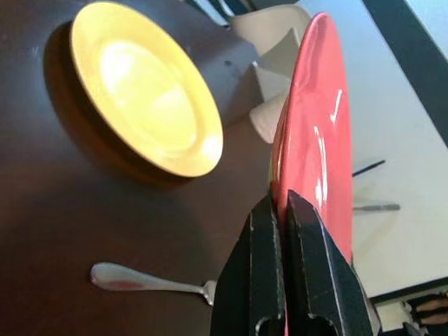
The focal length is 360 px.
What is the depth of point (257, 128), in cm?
62.5
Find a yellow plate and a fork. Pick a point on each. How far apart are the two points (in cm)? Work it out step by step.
Yellow plate: pixel (145, 88), depth ≈ 39.2 cm
Fork: pixel (151, 280), depth ≈ 28.0 cm
Offset across the image ≈ 17.7 cm
Depth offset = 39.2 − 28.0 = 11.2 cm
Distance = √(offset across the image² + depth offset²) = √(17.7² + 11.2²) = 20.9 cm
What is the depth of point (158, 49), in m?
0.444
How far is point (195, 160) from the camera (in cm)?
39.5
